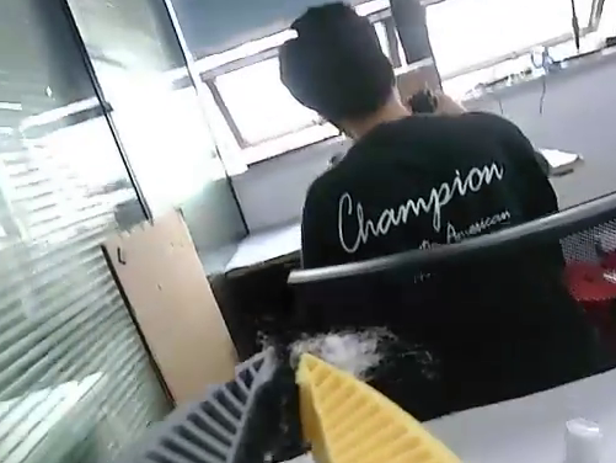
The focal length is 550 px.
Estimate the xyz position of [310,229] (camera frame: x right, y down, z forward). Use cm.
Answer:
(0.4, -0.3, 98.2)

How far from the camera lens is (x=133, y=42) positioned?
5.470 ft

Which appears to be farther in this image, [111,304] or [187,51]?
[187,51]

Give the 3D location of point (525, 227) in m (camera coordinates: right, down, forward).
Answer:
(0.220, -0.004, 0.556)

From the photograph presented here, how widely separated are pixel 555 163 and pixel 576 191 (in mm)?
494

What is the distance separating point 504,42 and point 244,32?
99.4cm

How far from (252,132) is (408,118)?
1359mm

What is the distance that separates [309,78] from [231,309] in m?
0.902

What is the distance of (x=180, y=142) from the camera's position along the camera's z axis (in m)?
1.810

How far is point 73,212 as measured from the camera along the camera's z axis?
1070mm

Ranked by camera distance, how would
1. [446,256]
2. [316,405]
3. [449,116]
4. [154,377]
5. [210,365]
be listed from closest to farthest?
[316,405]
[446,256]
[449,116]
[154,377]
[210,365]

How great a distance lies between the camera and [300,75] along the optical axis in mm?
1039

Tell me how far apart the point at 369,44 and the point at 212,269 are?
91.1cm

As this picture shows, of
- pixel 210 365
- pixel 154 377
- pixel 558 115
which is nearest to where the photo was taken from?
pixel 154 377

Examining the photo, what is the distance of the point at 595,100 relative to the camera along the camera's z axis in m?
1.999

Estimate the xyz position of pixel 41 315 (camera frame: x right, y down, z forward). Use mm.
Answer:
(-428, 136, 905)

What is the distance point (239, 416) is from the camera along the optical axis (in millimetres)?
103

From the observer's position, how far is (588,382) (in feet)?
1.878

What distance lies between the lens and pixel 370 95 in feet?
3.316

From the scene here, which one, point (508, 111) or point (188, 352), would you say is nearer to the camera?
point (188, 352)

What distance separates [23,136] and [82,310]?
324mm

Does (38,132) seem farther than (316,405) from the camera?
Yes

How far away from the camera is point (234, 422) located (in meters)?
0.099
